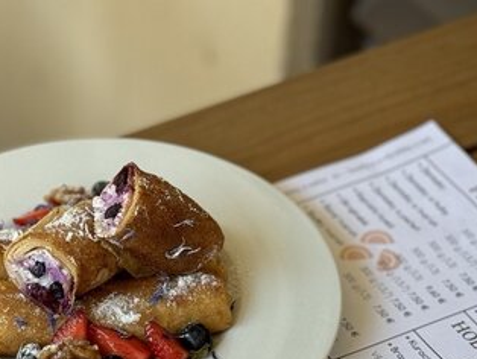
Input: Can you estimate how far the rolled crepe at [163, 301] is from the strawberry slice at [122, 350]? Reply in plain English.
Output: In the real scene, the strawberry slice at [122, 350] and the rolled crepe at [163, 301] are separated by 3.7 centimetres, point to point.
